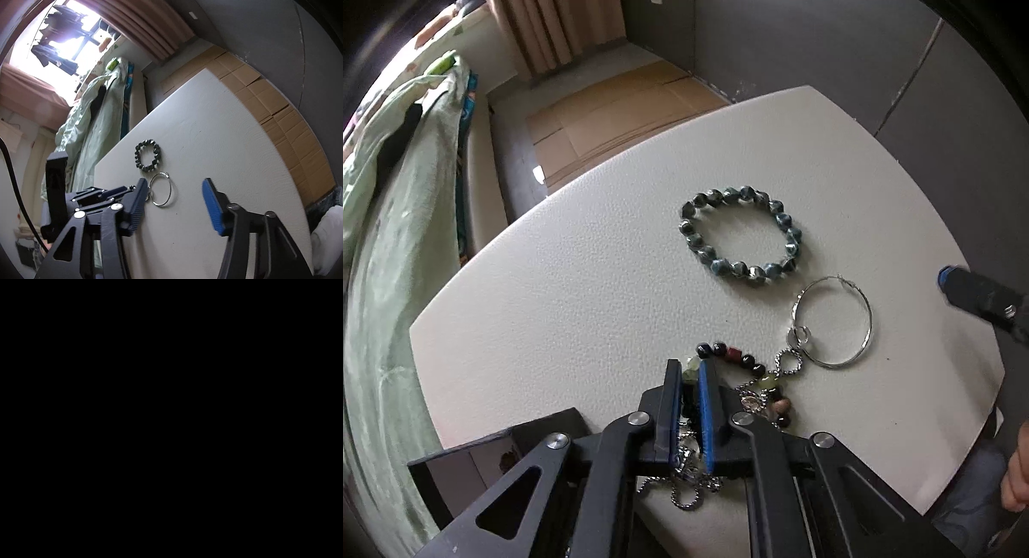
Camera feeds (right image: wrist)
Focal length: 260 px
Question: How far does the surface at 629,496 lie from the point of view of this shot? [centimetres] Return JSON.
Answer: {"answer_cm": 5.2}

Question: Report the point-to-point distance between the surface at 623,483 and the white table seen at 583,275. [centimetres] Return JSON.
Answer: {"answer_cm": 11.2}

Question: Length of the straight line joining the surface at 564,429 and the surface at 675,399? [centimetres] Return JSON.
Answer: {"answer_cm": 5.7}

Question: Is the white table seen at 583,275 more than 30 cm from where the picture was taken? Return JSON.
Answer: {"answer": false}

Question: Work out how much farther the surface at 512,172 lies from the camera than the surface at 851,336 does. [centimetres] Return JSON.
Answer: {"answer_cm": 57.5}

